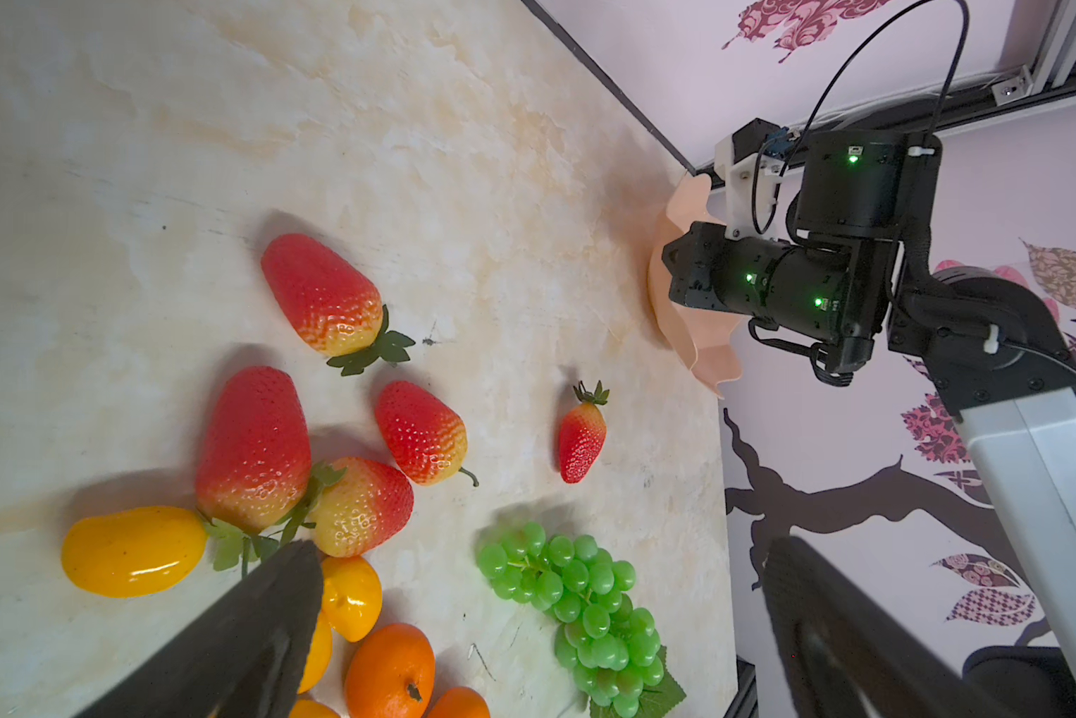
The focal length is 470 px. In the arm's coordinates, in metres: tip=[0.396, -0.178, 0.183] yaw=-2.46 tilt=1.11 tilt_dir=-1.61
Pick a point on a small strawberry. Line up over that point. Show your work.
Small strawberry: at (364, 508)
Spot straight below the gripper: (238, 513)
Error right in the picture ≈ 0.052 m
Error up in the picture ≈ -0.003 m
Picture right, in the arm's axes = (cos(yaw), sin(yaw)) = (cos(-2.46), sin(-2.46)) = (-0.777, -0.630)
Picture up, in the arm's axes = (-sin(yaw), cos(yaw)) = (0.630, -0.777)
Move = error right · picture right + error up · picture up = 0.052 · (-0.777, -0.630) + (-0.003) · (0.630, -0.777) = (-0.042, -0.030) m
Target = tip + move = (0.396, -0.178) + (-0.042, -0.030) = (0.354, -0.208) m
Distance to move = √((-0.042)² + (-0.030)²) = 0.052 m
Lined up already (within 0.02 m)? 0.052 ≥ 0.02, so no
